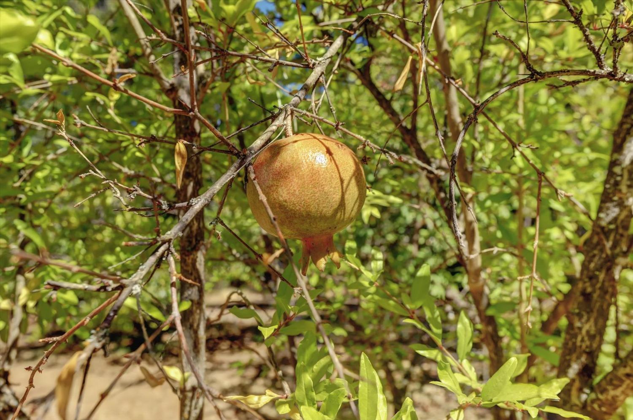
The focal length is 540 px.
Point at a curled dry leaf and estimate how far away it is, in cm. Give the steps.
Location: (255, 399)
Edge pixels: (225, 399), (280, 396)
Size in pixels = sqrt((280 - 225)^2 + (399 - 396)^2) = 55 px
True size: about 4.5 cm
Distance from the camera = focal length * true size / size in pixels = 540 * 4.5 / 55 = 44.2 cm
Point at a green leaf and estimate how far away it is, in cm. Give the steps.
Location: (518, 393)
Edge pixels: (492, 398), (554, 395)
Size in pixels = sqrt((554 - 492)^2 + (398 - 395)^2) = 62 px
True size: about 5.0 cm
Distance from the camera = focal length * true size / size in pixels = 540 * 5.0 / 62 = 43.5 cm
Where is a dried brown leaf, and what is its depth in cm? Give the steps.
Location: (179, 161)
Edge pixels: (179, 188), (180, 140)
Size in pixels = sqrt((180 - 179)^2 + (188 - 140)^2) = 48 px
True size: about 3.2 cm
Distance from the camera = focal length * true size / size in pixels = 540 * 3.2 / 48 = 36.0 cm
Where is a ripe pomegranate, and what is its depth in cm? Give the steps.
Location: (308, 192)
Edge pixels: (294, 134), (325, 266)
Size in pixels = sqrt((325 - 294)^2 + (266 - 134)^2) = 136 px
True size: about 9.4 cm
Distance from the camera = focal length * true size / size in pixels = 540 * 9.4 / 136 = 37.3 cm
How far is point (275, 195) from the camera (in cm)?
36.6
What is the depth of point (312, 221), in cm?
37.3
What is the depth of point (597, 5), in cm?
52.8
